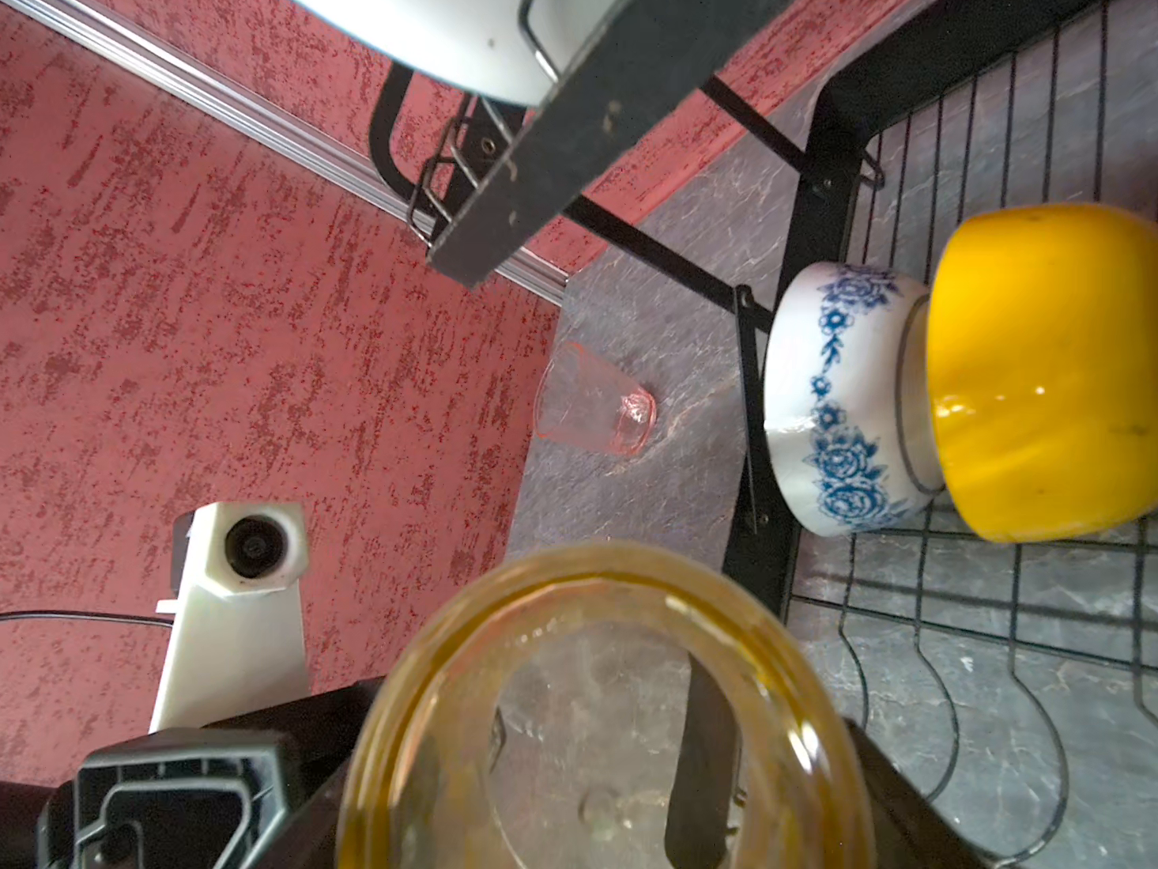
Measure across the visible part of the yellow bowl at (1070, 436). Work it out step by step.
Actual size ≈ 9.4 cm
Edge pixels: (1038, 207), (1083, 533)
Size in the image = √((1083 − 1038)² + (533 − 207)²) = 329 px
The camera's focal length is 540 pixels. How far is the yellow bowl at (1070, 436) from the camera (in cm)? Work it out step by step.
Distance from the camera = focal length × actual size / size in the image = 540 × 9.4 / 329 = 15.4 cm
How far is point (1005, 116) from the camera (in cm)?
27.4
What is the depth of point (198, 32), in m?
0.556
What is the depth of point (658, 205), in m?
0.622
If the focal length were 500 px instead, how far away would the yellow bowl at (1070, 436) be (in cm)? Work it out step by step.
Distance from the camera = focal length × actual size / size in the image = 500 × 9.4 / 329 = 14.3 cm
